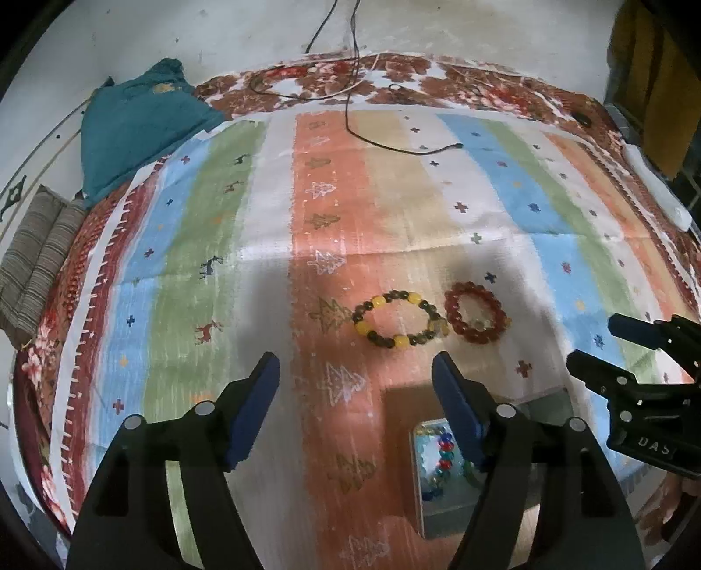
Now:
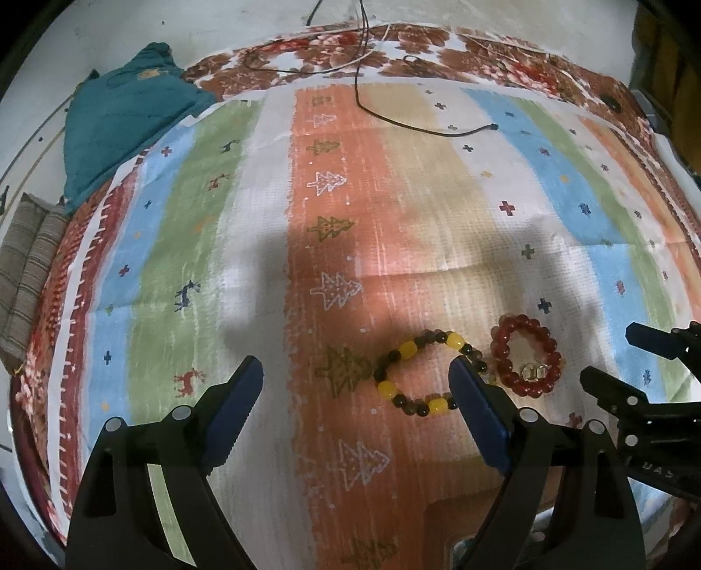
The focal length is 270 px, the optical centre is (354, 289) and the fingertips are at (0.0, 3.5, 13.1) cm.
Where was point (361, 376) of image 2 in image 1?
[343, 319]
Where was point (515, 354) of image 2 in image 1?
[465, 310]
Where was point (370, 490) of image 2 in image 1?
[350, 407]
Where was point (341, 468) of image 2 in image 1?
[327, 387]
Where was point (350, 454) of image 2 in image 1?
[335, 374]
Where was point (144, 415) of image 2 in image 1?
[163, 364]
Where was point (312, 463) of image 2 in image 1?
[306, 382]
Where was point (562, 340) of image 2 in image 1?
[507, 302]
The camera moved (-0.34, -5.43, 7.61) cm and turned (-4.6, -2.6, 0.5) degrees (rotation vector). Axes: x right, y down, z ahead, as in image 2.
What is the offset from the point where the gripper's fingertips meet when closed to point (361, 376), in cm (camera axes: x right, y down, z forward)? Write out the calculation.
Match in image 1: (343, 319)
Lens distortion: small
With the camera's turn undone = (343, 319) rotated by (4.6, 2.6, -0.5) degrees = (355, 297)
Parallax in y = 297 − 376 = -79 px
Pixels from centre = 297 − 289 = 8 px
Depth = (focal length × move down − pixels from centre × move ahead) / parallax = (270 × (-5.43) − 8 × 7.61) / (-79) = (-1466.1 − 60.88) / (-79) = -1526.98 / (-79) = 19.3 cm
Right of the camera ≈ 0.5 cm
Down from the camera ≈ 6.5 cm
Offset = (right, down, depth) − fingertips = (0.5, 6.5, 19.3) − (0.0, 3.5, 13.1) = (0.5, 3.0, 6.2) cm
Between the fingers? no
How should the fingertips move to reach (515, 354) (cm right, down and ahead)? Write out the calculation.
Match in image 1: (465, 310)
Lens distortion: too large to triangulate
Depth by eye ≈ 19.0 cm
Right of the camera ≈ 13.3 cm
Down from the camera ≈ 5.3 cm
Offset = (right, down, depth) − fingertips = (13.3, 5.3, 19.0) − (0.0, 3.5, 13.1) = (13.3, 1.8, 5.9) cm
Between the fingers? no
